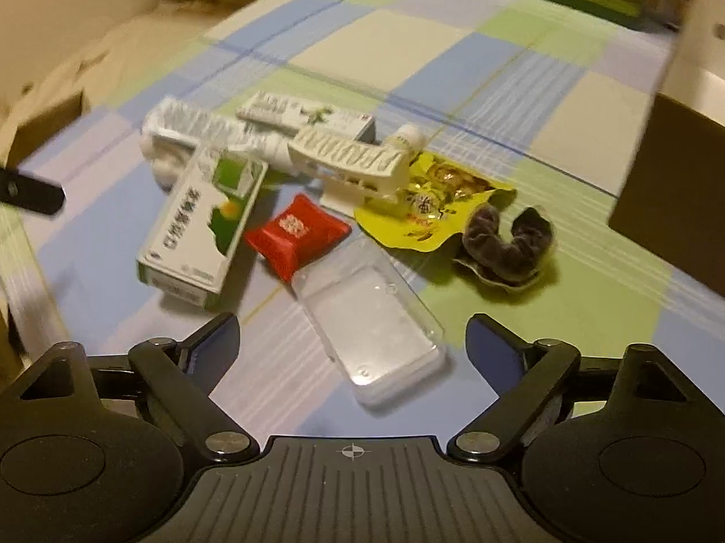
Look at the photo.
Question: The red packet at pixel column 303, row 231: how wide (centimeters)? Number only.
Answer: 3.8

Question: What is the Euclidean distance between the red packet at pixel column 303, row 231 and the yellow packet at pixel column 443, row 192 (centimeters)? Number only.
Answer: 9.8

